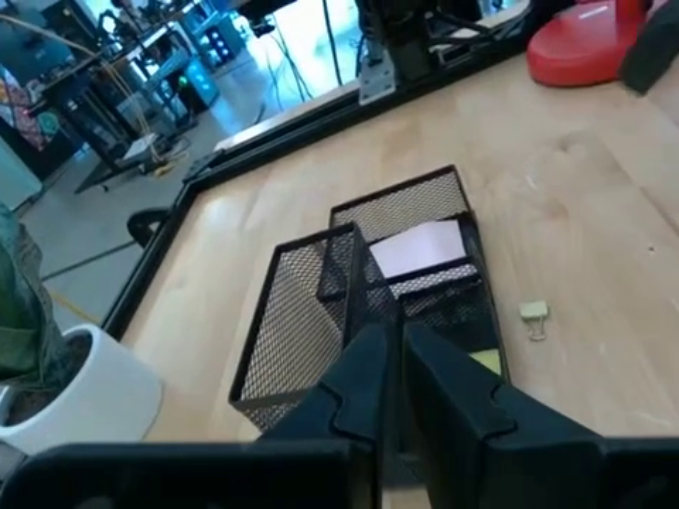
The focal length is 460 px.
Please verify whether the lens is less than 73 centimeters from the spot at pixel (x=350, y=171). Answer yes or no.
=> yes
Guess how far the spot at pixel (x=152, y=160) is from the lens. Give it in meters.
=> roughly 3.795 meters
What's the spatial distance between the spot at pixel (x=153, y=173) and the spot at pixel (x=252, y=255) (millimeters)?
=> roughly 3783 millimeters
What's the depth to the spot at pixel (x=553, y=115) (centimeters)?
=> roughly 41.1 centimeters
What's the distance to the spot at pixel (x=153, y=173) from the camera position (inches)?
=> roughly 153.2 inches
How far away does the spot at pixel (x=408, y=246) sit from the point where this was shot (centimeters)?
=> roughly 34.4 centimeters
